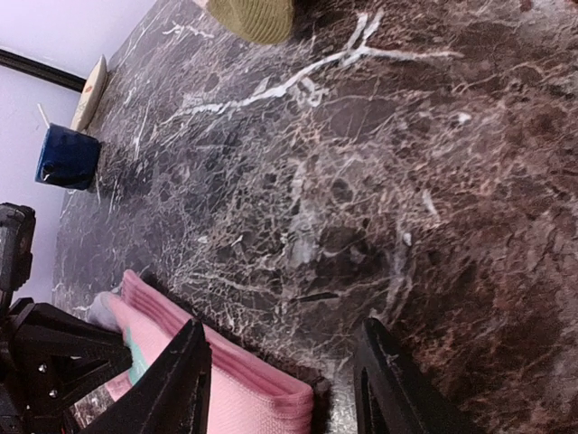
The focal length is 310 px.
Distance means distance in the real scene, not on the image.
- The spot at pixel (330, 350) to the spot at pixel (382, 280), how far?
- 3.2 centimeters
- The spot at pixel (462, 410) to the spot at pixel (527, 214), how far?
- 6.0 centimeters
- The spot at pixel (171, 221) to the spot at pixel (235, 376), how far?
- 11.6 centimeters
